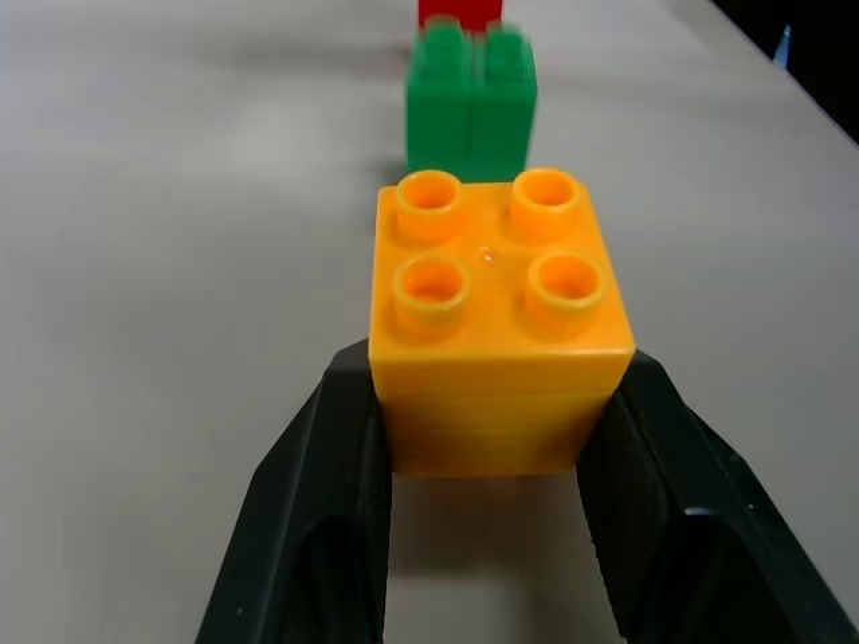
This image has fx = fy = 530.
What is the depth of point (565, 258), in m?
0.070
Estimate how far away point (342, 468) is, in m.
0.061
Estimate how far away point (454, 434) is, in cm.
7.8
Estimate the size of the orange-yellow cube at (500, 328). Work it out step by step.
Actual size ~ 4.7 cm
Endpoints: (499, 184), (503, 474)
Size in pixels = sqrt((503 - 499)**2 + (474 - 184)**2) = 290 px
